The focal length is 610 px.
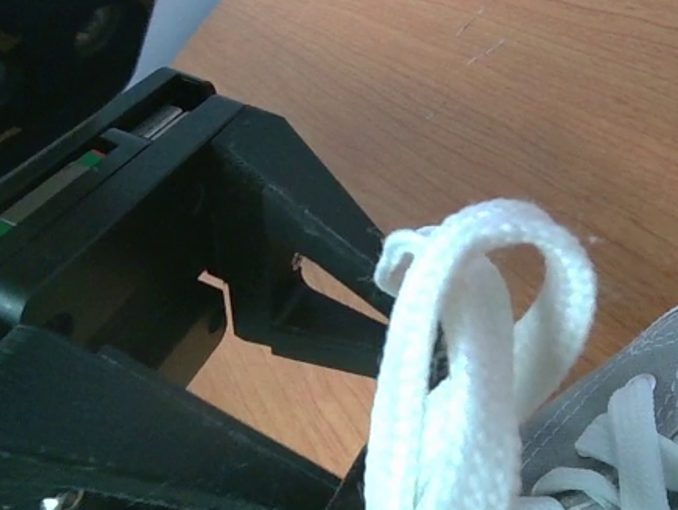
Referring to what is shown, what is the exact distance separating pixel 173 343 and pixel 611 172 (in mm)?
166

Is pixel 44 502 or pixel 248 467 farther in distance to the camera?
pixel 44 502

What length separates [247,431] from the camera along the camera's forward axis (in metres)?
0.093

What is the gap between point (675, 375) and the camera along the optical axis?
13.1 cm

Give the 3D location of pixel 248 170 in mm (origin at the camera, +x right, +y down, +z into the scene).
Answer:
(-19, -18, 132)

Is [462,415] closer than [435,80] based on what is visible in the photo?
Yes

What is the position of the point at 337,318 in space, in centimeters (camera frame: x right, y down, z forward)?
(0.0, 1.7, 16.0)

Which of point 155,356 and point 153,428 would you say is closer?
point 153,428

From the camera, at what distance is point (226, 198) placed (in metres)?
0.141

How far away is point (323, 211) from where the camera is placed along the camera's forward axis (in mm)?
132

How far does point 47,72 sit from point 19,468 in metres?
0.058

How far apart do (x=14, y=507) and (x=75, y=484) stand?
0.060 ft

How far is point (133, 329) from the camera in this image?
5.25 inches

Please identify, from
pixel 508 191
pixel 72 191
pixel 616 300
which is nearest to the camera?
pixel 72 191

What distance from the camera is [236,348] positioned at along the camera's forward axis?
1.071ft

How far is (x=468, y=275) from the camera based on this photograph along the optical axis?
80 mm

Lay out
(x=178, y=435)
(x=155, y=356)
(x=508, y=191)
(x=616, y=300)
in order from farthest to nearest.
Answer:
(x=508, y=191), (x=616, y=300), (x=155, y=356), (x=178, y=435)

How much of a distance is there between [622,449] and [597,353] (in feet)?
0.249

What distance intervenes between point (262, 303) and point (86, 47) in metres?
0.078

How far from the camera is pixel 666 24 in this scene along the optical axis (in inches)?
9.13

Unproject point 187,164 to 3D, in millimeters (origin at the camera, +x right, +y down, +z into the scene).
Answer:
(-31, -19, 131)

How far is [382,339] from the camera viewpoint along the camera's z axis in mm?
150

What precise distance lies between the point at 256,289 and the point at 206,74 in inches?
16.40
